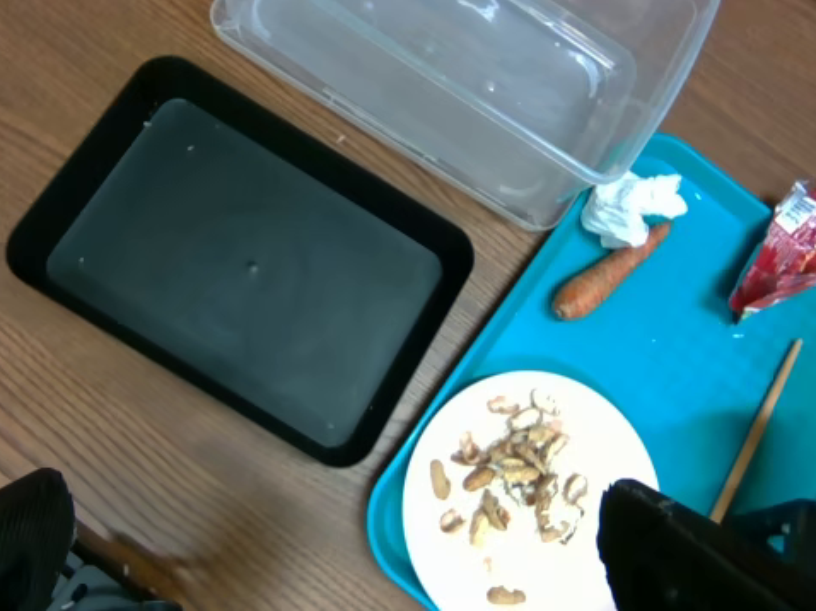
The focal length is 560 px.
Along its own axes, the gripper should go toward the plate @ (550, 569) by 14.9 centimetres right and 26.2 centimetres down.
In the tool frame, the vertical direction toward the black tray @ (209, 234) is down.
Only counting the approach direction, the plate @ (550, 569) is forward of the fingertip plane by 19.3 centimetres.
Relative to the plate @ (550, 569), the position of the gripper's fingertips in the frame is higher.
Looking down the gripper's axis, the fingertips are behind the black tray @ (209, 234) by 31.0 centimetres.
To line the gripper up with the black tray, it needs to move 9.2 centimetres left.
